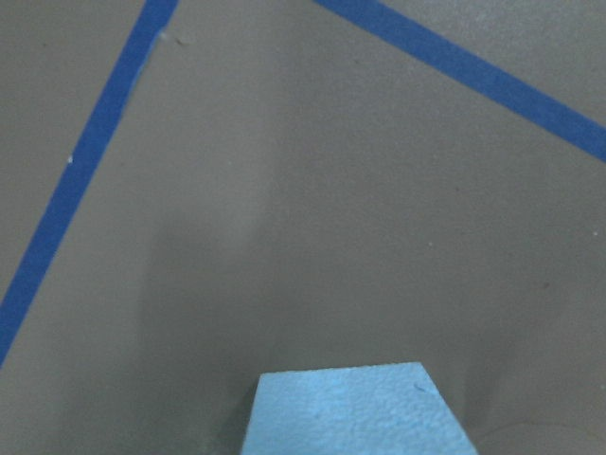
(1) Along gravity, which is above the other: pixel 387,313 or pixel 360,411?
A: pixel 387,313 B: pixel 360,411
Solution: B
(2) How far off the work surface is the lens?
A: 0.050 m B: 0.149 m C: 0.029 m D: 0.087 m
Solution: B
